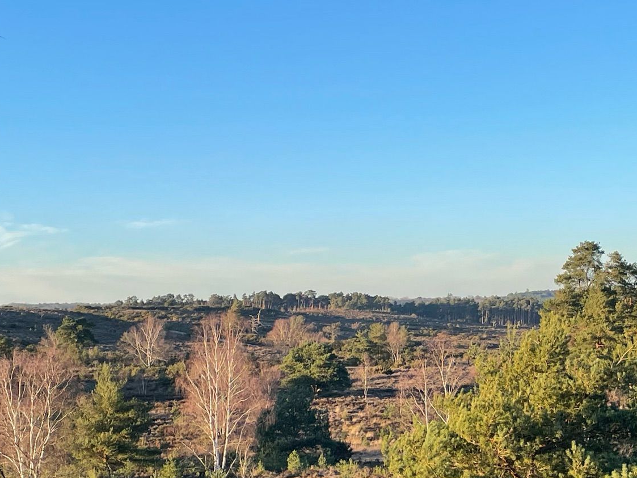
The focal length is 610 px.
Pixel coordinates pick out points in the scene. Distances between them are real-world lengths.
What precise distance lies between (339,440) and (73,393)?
44.9ft

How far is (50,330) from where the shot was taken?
5190 cm

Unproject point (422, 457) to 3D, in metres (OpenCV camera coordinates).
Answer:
(2.11, 4.43, 11.74)

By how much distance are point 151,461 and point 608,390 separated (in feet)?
60.4

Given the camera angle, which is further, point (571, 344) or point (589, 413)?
point (571, 344)

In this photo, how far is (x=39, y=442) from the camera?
2063cm

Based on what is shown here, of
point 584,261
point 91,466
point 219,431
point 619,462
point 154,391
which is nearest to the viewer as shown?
point 619,462

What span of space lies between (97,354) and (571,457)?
1911 inches

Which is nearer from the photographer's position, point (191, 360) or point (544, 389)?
point (544, 389)

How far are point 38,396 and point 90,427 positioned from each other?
8.34ft

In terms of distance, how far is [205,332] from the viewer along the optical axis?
33.8 m

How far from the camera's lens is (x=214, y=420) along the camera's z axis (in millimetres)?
26860

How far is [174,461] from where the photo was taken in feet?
87.5

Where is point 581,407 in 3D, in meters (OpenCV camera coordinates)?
(5.19, 3.35, 11.43)

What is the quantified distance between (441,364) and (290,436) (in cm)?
818

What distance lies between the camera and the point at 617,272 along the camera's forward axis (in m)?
33.4

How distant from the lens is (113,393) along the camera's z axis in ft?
78.9

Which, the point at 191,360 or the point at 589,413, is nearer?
the point at 589,413

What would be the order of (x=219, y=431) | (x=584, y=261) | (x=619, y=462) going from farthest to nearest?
(x=584, y=261)
(x=219, y=431)
(x=619, y=462)

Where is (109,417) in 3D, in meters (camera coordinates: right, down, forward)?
(-8.23, 7.13, 23.80)

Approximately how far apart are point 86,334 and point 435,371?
1245 inches

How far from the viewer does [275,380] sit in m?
38.4

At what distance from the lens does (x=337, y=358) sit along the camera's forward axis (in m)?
48.5
